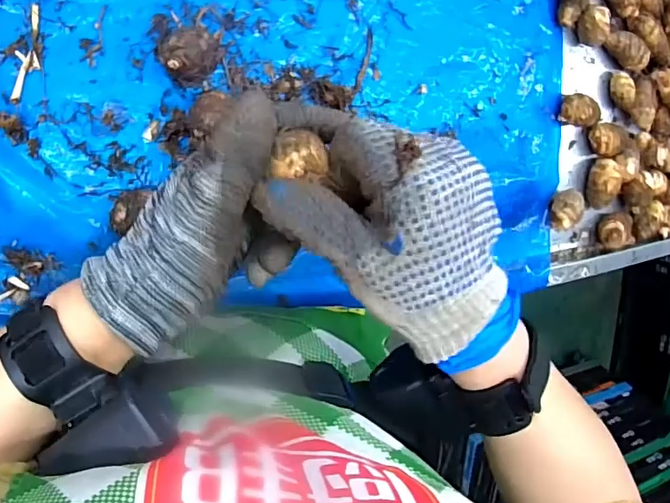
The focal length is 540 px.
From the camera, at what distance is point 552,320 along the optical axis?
164.1cm

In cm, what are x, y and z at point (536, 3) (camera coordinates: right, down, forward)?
(21.6, -24.2, 48.3)

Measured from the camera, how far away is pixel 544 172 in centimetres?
51.2

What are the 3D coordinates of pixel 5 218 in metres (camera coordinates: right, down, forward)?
(-0.272, -0.026, 0.390)

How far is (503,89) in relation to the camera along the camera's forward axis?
492mm

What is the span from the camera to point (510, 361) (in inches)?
10.26

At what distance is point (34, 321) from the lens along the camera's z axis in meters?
0.211

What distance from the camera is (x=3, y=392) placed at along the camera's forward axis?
212mm

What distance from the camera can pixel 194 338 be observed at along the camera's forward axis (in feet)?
1.090

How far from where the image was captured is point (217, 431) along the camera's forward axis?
234 mm

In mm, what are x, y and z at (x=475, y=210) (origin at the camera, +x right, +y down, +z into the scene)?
(66, -18, 247)

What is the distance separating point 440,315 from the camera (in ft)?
0.798
